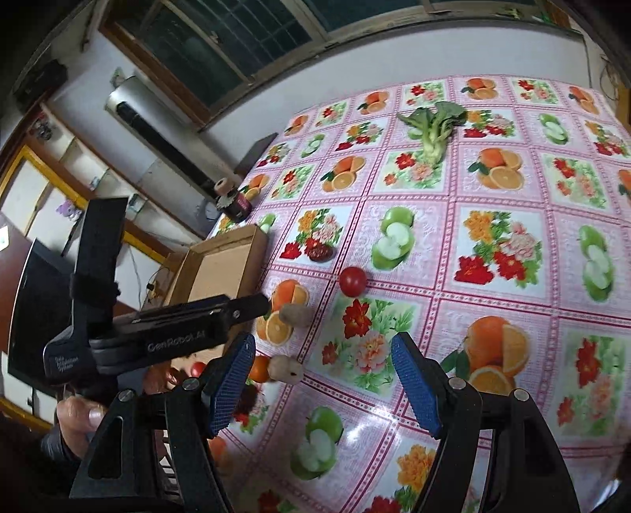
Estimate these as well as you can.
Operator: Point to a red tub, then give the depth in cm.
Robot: not in this picture
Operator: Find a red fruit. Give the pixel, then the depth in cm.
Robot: [353, 281], 24.6 cm
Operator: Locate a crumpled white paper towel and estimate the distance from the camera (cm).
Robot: not in view
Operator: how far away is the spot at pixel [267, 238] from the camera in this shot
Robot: ~39.5 cm
